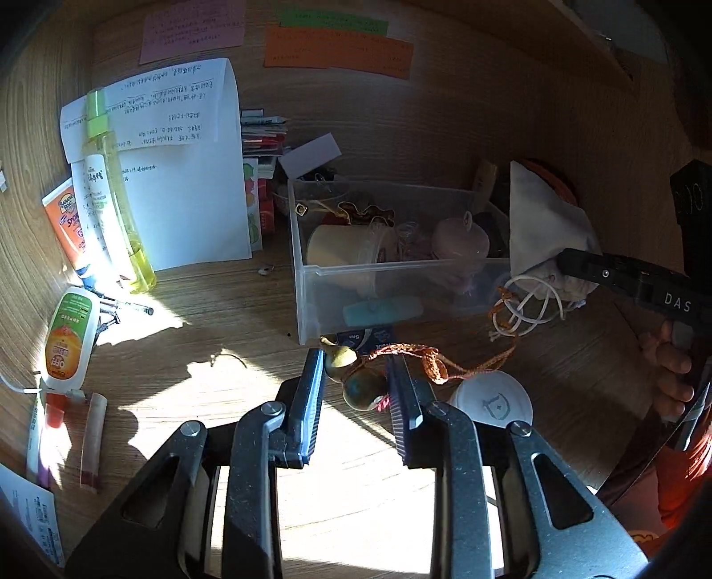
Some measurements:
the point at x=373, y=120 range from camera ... 35.1 cm
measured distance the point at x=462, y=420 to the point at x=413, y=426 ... 1.5 cm
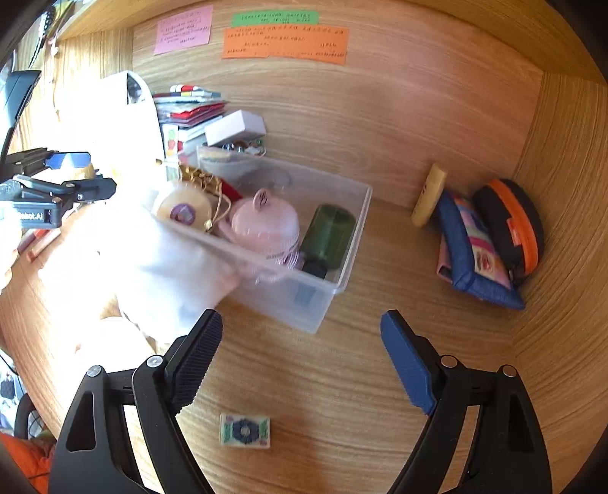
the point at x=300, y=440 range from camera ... 12.7 cm
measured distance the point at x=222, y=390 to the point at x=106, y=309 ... 15.0 cm
